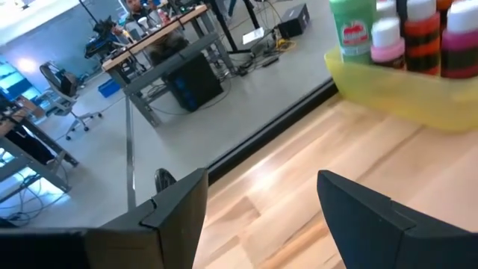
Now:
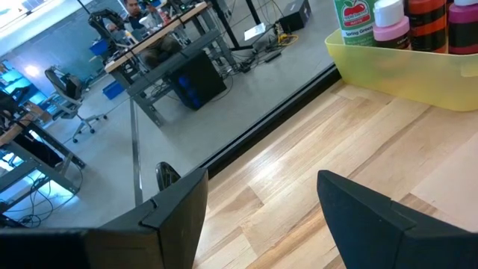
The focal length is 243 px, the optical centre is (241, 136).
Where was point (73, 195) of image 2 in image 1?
[64, 193]
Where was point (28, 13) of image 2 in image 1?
[25, 7]
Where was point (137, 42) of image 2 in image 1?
[135, 42]
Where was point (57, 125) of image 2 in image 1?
[50, 122]
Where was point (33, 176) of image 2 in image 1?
[24, 173]
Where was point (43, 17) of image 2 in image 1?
[40, 12]
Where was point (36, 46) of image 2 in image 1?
[31, 41]
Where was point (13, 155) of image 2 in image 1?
[3, 150]
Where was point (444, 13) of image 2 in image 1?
[437, 36]
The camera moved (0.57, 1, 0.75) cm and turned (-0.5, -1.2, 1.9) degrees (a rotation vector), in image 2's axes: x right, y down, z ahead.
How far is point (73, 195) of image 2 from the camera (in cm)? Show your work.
In image 1: (64, 193)
Lens distortion: small
Corrected for the turn = (64, 193) rotated by (0.5, 1.2, -1.9) degrees = (74, 196)
Parallax in x = 74 - 73 = 1 px, too small to triangulate
Estimated depth ≈ 269.7 cm
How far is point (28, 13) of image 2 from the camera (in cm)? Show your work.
In image 1: (25, 7)
Lens distortion: small
Corrected for the turn = (25, 7) rotated by (0.5, 1.2, -1.9) degrees = (29, 14)
Parallax in x = 29 - 28 = 1 px, too small to triangulate
Estimated depth ≈ 351.3 cm
